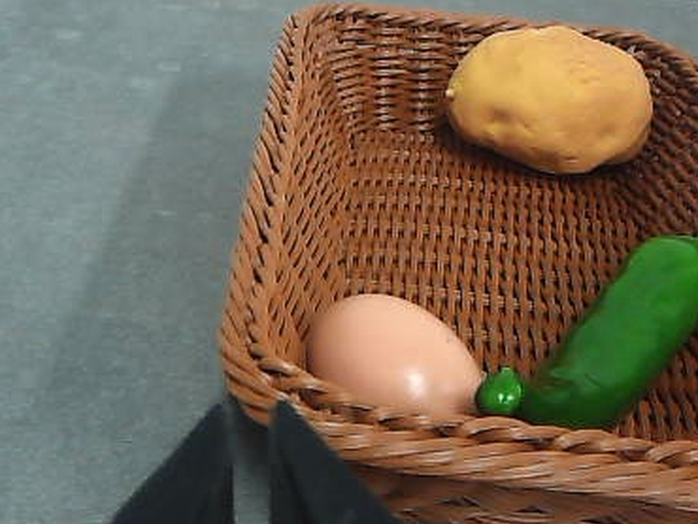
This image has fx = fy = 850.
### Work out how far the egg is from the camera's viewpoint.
around 9.4 inches

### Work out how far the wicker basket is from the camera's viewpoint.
around 12.0 inches

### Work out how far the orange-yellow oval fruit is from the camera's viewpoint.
around 14.4 inches

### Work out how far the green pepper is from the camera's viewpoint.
around 10.6 inches

